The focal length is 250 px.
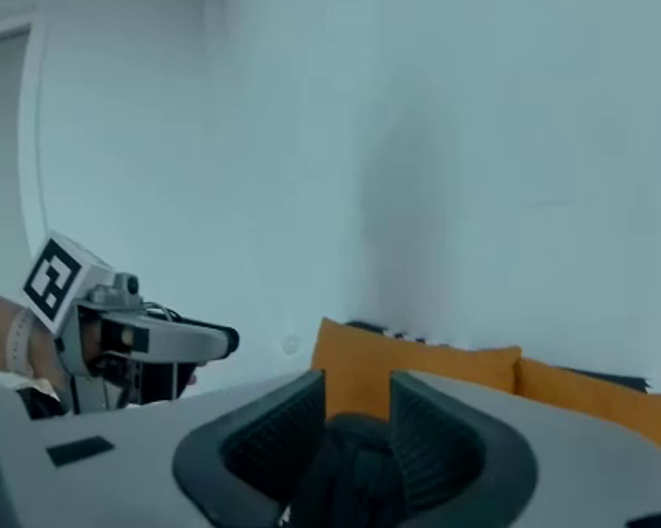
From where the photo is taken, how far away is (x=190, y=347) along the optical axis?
0.19 metres

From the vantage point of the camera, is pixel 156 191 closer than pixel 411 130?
No

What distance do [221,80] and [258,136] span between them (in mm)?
528

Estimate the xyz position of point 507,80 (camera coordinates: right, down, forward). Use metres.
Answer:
(0.274, -0.289, 0.273)

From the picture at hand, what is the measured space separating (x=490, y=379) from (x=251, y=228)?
3.635 feet

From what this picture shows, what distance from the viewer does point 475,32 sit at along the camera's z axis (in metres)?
0.28

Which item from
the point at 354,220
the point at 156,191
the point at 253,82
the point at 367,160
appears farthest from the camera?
the point at 156,191

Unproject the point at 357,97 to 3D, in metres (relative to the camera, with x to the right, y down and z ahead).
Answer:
(0.058, -0.399, 0.519)

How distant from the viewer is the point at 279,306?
1186 millimetres

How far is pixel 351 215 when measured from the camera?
25.74 inches

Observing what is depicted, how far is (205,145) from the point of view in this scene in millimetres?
1142

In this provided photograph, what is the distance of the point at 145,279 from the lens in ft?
3.45

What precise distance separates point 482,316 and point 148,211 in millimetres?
1331

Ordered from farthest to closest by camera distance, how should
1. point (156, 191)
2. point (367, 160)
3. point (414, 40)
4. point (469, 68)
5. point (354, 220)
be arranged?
point (156, 191)
point (354, 220)
point (367, 160)
point (414, 40)
point (469, 68)

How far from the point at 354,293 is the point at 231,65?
1208mm

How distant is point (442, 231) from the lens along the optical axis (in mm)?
456

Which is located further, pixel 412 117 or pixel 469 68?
pixel 412 117

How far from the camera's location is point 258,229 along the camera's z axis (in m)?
1.13

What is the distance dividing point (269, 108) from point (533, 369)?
1045 mm

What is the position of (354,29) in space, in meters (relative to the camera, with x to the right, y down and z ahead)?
(0.042, -0.567, 0.455)

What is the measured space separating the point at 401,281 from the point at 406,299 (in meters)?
0.05

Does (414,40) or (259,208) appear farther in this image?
(259,208)

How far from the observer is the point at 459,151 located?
1.251 ft
